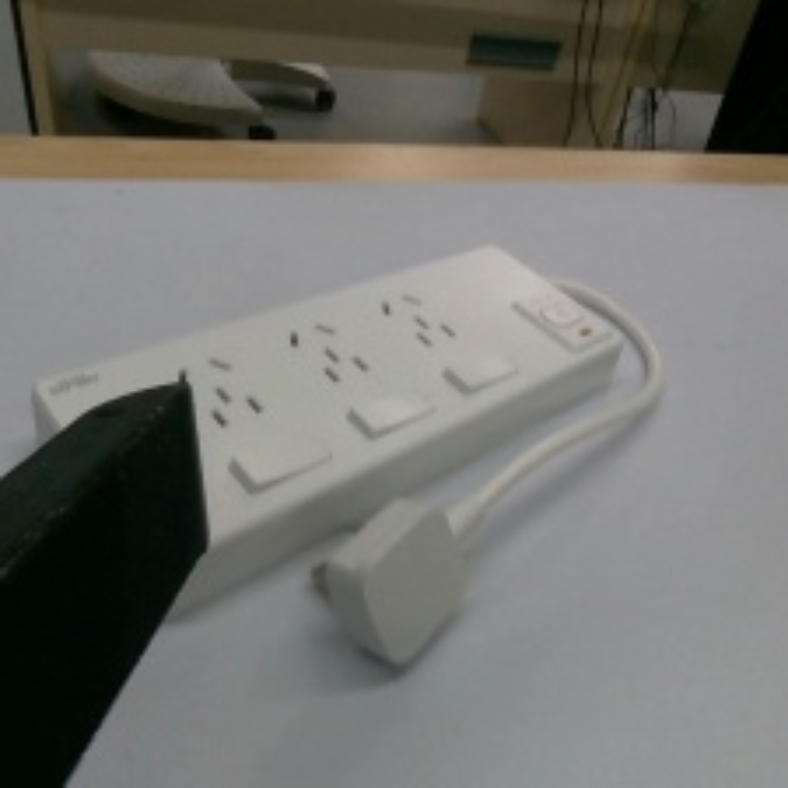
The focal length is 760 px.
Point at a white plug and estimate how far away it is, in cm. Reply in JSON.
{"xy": [390, 579], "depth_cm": 20.4}
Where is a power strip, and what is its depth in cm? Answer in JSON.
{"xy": [369, 383], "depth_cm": 27.4}
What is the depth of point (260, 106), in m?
2.047
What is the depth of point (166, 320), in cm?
31.7
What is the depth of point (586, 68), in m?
1.699
